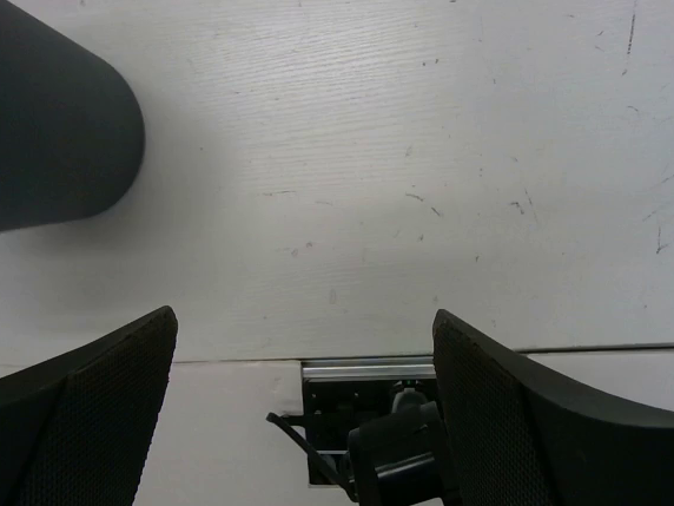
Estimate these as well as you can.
Input: Need depth of the spot at (263, 359) from the camera. Measure in millimetres.
Output: 439
Input: Need depth of the black mount at (398, 457) from the camera. Measure in millimetres.
Output: 293
Input: Need depth of the bin at (27, 120) from the camera. Measure in millimetres.
Output: 247
Input: Need depth of the spot at (224, 106) from the camera. Measure in millimetres.
Output: 413
Input: Need depth of the spot at (317, 145) from the camera. Measure in millimetres.
Output: 410
